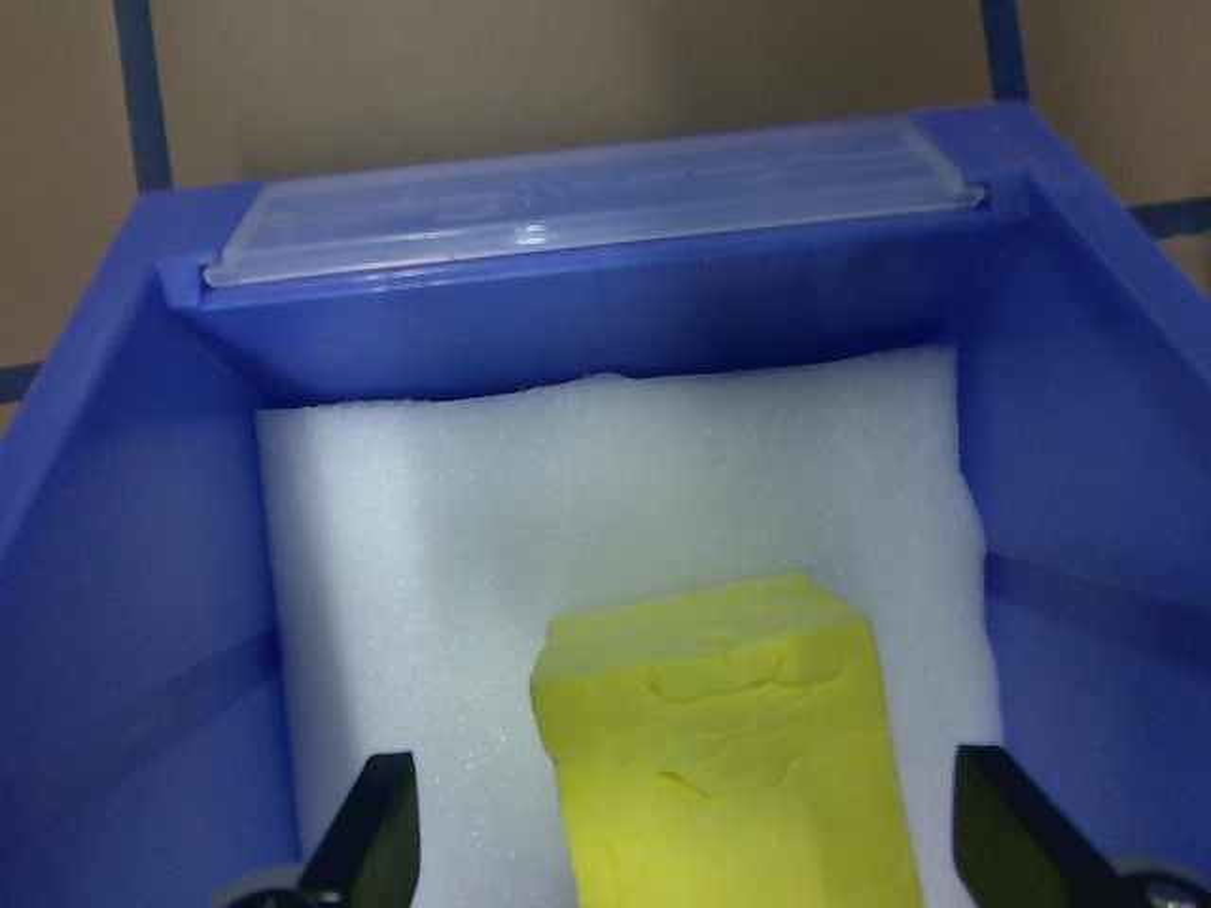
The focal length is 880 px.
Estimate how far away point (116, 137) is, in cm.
24.2
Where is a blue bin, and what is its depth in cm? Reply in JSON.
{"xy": [585, 303], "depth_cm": 18.7}
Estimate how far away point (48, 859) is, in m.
0.128
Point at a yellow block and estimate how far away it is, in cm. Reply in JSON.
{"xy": [729, 748], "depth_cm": 15.3}
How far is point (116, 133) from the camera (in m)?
0.242
